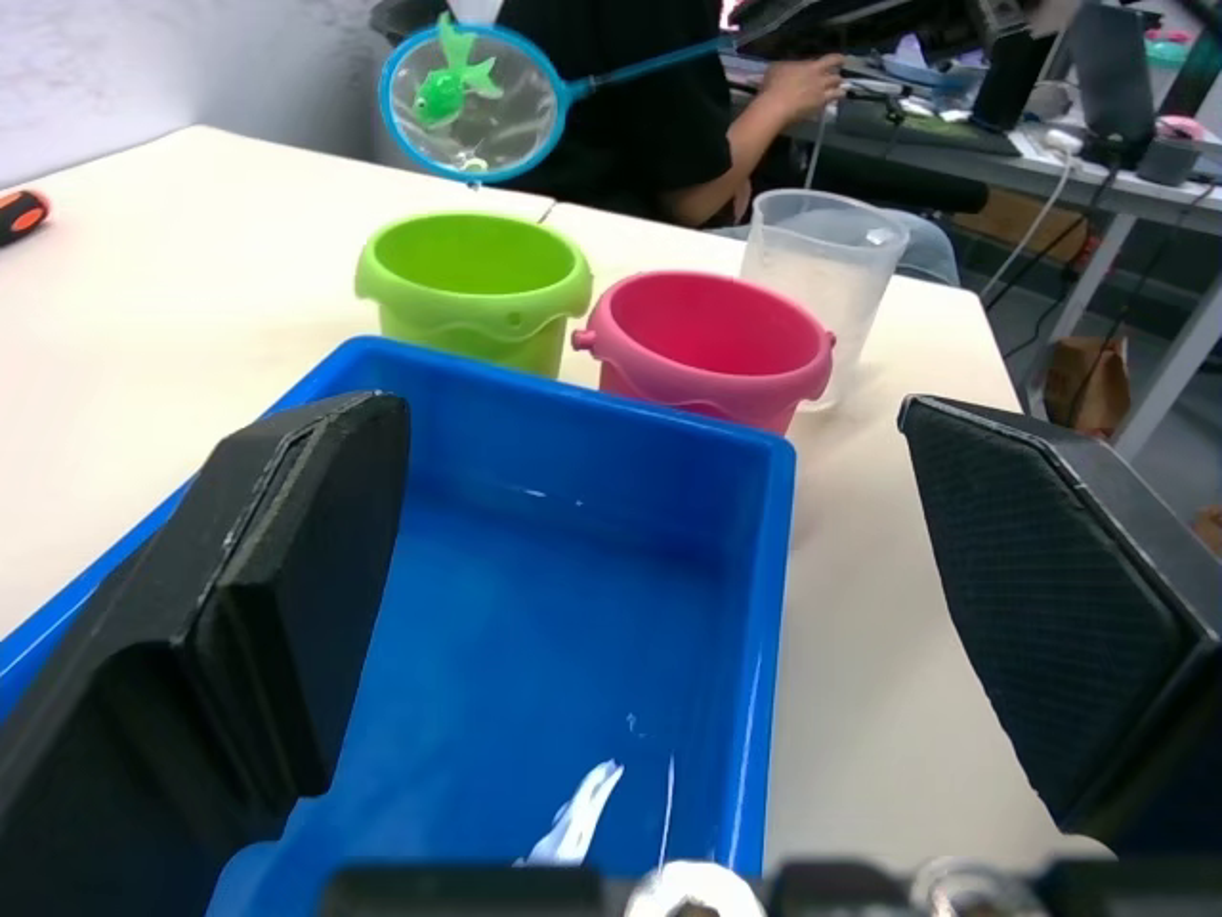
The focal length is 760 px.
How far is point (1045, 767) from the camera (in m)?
0.070
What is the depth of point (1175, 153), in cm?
98.7
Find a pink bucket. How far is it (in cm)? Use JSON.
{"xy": [711, 344], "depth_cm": 39.1}
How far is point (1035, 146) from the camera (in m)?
1.066
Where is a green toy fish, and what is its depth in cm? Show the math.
Pixel: (443, 90)
Opposite edges: (435, 71), (503, 91)
Size in pixels = sqrt((503 - 435)**2 + (91 - 71)**2) = 71 px
Actual size ~ 2.9 cm
Distance = focal length * actual size / size in pixels = 760 * 2.9 / 71 = 31.0 cm
